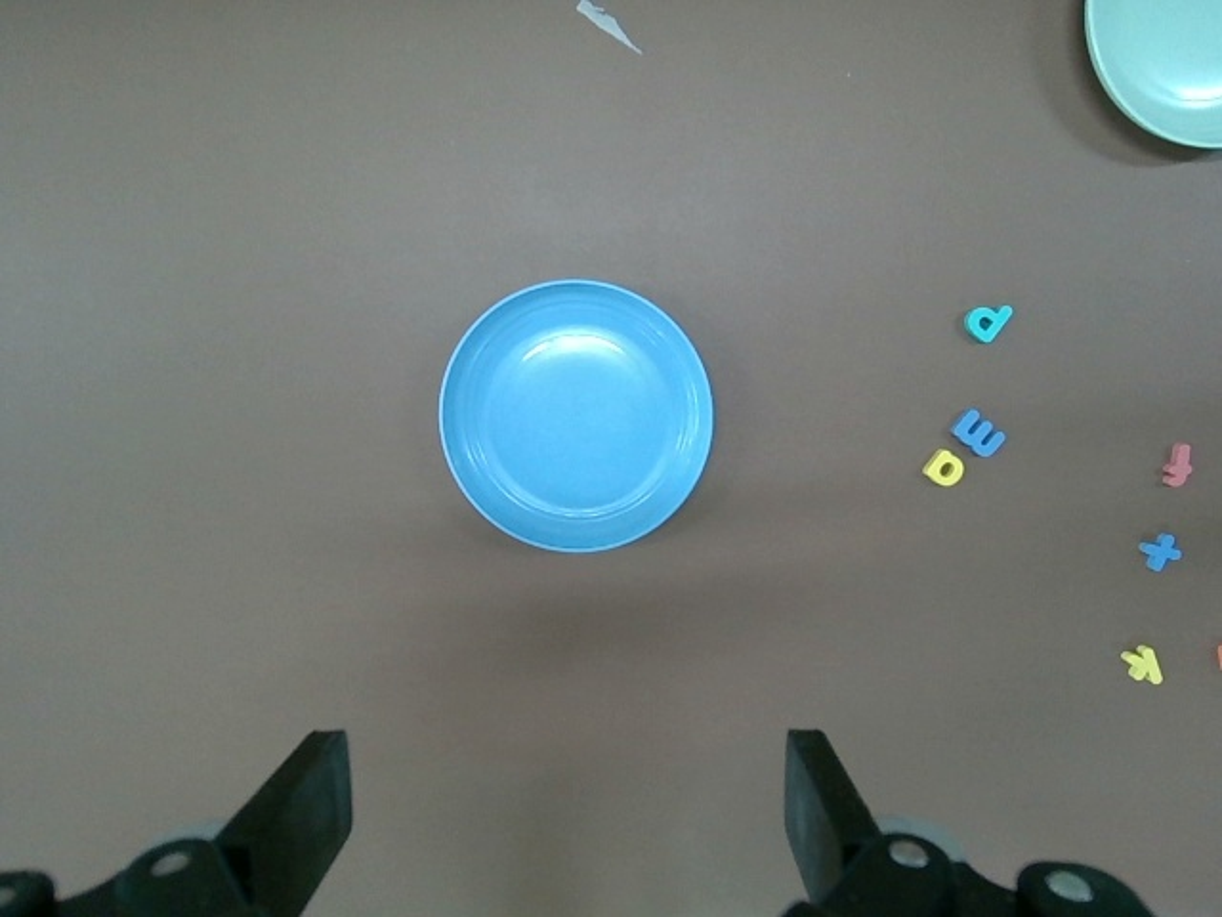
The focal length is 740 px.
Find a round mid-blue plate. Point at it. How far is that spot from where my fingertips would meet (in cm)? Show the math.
Where the fingertips would meet: at (570, 746), depth ≈ 16.4 cm
Round mid-blue plate: at (575, 390), depth ≈ 54.9 cm
Ahead = object depth - fingertip depth = 54.9 - 16.4 = 38.5 cm
Right of the fingertips ≈ -2.0 cm
Down from the fingertips ≈ -11.9 cm
Total distance = √(ahead² + right² + down²) = √(38.5² + (-2.0)² + (-11.9)²) = 40.3 cm
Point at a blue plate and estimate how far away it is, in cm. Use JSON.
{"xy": [1156, 48], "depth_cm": 51.1}
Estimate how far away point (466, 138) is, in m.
0.527
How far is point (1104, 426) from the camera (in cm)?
56.4
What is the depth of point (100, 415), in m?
0.556
